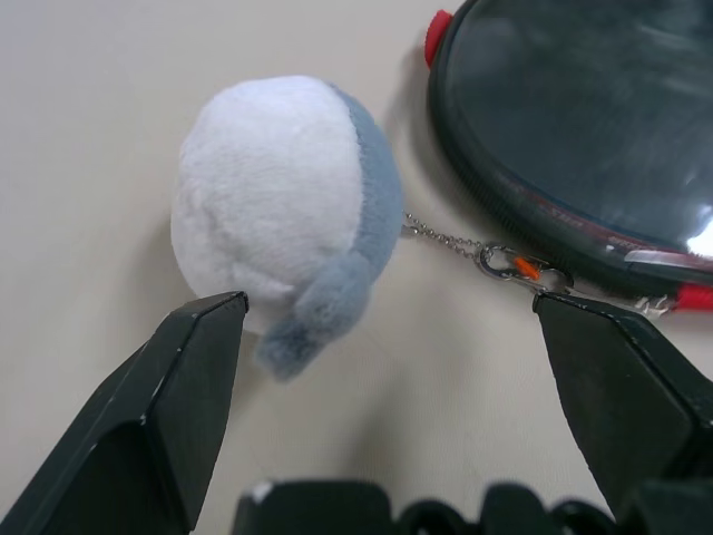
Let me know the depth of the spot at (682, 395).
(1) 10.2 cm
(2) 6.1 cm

2

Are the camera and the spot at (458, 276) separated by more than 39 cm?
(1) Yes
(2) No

2

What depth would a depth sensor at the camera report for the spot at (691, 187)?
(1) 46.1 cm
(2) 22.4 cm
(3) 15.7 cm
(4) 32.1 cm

3

